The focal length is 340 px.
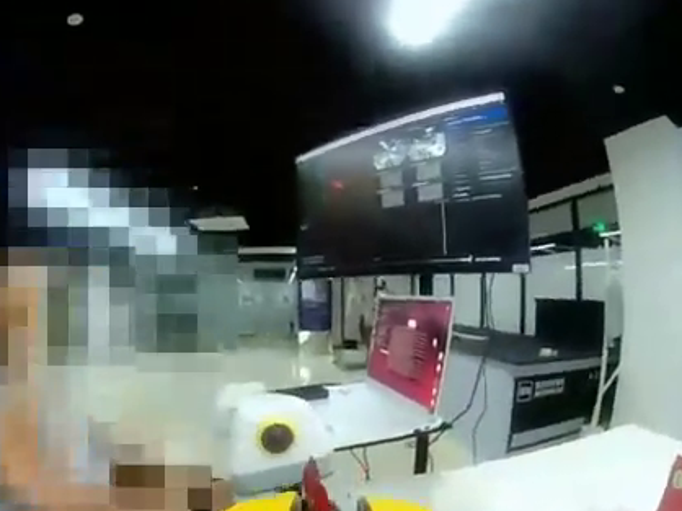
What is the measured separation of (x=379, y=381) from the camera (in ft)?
2.706

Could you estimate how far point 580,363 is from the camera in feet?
6.546

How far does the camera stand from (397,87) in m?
2.404

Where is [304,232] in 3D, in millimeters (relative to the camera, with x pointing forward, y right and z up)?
(929, -98, 63)

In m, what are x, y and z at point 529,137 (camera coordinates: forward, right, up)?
(2.731, 1.702, 1.181)

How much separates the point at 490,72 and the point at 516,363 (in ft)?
6.628

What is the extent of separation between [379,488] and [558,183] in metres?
3.957

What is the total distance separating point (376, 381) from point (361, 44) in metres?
2.091

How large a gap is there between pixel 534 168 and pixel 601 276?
4.350 ft

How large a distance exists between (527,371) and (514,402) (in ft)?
0.729

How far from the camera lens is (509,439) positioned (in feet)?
6.079

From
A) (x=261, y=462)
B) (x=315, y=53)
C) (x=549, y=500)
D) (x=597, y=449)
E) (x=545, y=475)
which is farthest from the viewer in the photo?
(x=315, y=53)

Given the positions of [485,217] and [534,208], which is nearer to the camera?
[485,217]

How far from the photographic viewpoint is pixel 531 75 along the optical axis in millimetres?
1956

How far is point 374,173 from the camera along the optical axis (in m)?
0.772

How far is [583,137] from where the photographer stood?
2424 mm

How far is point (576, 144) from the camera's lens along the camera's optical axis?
255.5cm

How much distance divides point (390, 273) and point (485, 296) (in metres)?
4.219

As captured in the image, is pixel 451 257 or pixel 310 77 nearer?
pixel 451 257

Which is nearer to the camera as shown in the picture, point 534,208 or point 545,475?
point 545,475

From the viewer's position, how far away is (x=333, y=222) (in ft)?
2.802

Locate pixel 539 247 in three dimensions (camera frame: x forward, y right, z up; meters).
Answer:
(3.917, 2.518, 0.230)

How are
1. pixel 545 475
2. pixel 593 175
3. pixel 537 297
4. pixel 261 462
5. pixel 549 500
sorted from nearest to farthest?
1. pixel 261 462
2. pixel 549 500
3. pixel 545 475
4. pixel 593 175
5. pixel 537 297
